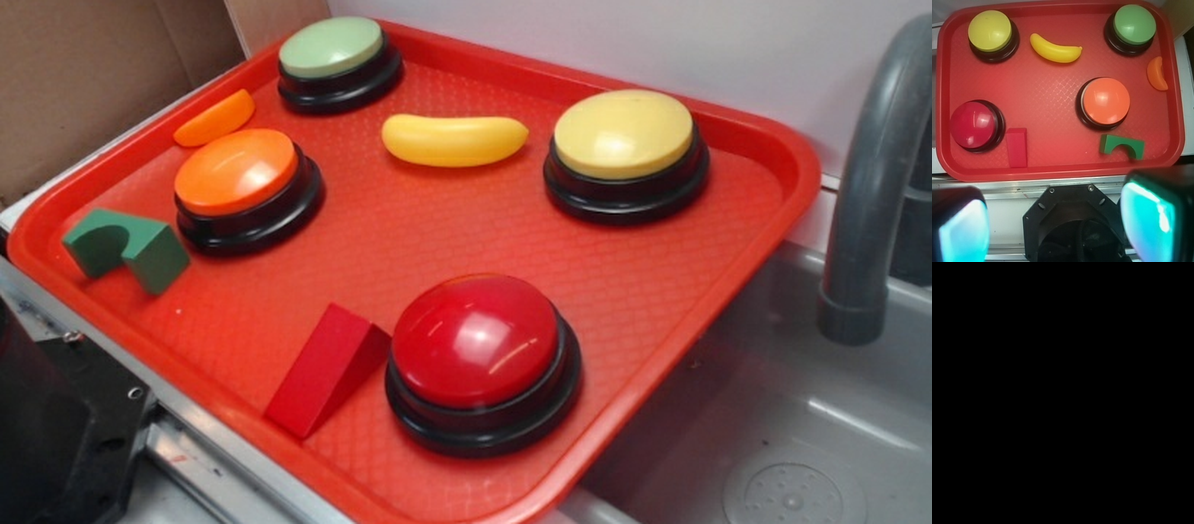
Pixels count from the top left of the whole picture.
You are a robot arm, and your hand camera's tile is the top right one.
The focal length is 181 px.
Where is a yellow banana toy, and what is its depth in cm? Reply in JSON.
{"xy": [1055, 50], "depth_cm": 29.3}
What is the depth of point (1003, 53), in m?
0.294
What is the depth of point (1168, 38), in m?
0.294
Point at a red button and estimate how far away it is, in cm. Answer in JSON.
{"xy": [972, 124], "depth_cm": 26.3}
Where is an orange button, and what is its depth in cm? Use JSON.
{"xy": [1105, 100], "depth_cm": 26.8}
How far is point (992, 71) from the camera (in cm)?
30.7
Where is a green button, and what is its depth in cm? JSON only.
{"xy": [1135, 24], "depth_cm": 27.7}
